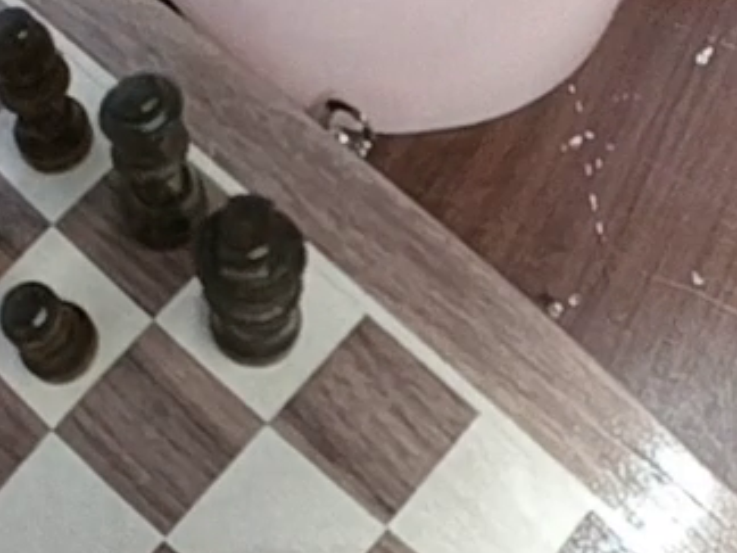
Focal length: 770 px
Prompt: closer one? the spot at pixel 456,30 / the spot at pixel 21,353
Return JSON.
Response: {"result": "spot at pixel 21,353"}

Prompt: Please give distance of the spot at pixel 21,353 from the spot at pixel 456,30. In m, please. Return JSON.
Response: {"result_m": 0.115}

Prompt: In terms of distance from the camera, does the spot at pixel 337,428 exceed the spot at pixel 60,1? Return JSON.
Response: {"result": false}

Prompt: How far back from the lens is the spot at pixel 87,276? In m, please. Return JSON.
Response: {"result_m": 0.148}

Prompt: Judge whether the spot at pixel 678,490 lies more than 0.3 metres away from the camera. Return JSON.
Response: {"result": false}

